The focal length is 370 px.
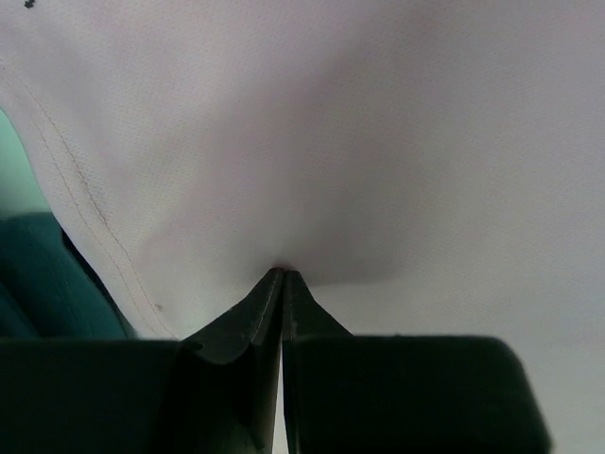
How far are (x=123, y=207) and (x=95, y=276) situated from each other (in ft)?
0.14

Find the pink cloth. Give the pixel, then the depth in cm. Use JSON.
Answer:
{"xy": [378, 142], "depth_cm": 11.8}

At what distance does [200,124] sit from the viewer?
0.393 feet

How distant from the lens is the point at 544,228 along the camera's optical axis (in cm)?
12.5

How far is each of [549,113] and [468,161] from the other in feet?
0.08

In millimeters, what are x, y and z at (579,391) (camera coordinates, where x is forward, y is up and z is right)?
(156, -68, 120)

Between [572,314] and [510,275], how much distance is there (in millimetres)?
29

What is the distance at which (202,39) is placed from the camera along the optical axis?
108 mm

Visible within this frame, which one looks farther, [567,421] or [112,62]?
[567,421]

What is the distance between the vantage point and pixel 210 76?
11.3 cm

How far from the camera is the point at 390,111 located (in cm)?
11.3

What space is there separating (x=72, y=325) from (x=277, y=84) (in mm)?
141

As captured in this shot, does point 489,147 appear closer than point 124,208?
Yes

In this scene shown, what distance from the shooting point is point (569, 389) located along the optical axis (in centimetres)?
15.6

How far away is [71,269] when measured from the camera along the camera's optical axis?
0.16 meters

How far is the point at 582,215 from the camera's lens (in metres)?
0.12

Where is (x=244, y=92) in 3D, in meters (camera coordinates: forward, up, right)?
(0.114, 0.043, -0.017)

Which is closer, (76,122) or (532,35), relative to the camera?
(532,35)
